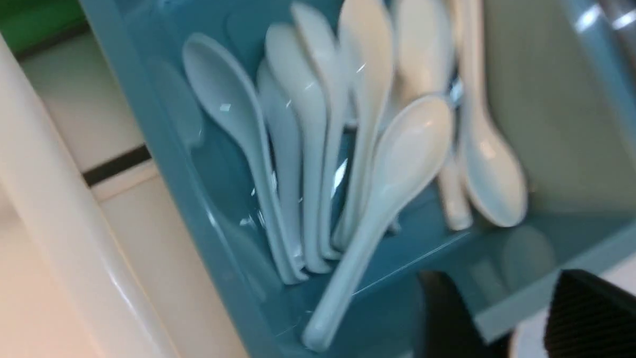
Relative to the camera, the white spoon at (399, 163) sits at a depth of 27.6 centimetres.
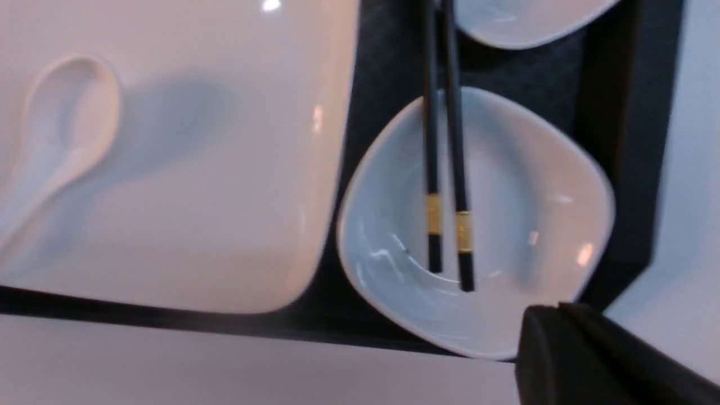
Relative to the camera, the chopsticks at (457, 141) sits at a depth of 26.0 centimetres.
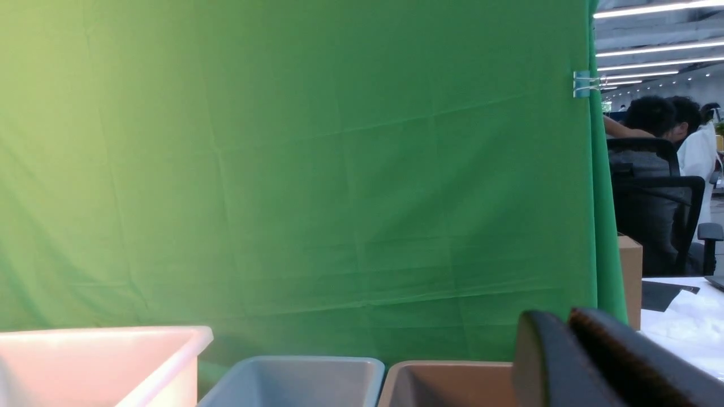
Relative to the camera, the green backdrop at (311, 169) sits at a depth of 71.1 centimetres.
